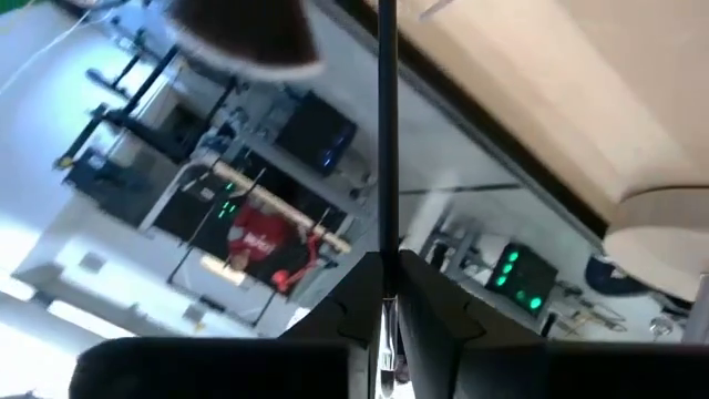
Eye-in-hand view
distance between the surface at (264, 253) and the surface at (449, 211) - 1.54 m
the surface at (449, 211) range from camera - 2.95 m
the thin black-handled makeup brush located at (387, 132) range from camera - 0.10 m
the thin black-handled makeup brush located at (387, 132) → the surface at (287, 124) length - 2.72 m
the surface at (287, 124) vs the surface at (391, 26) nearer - the surface at (391, 26)
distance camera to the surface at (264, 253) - 2.88 m
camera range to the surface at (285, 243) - 2.91 m
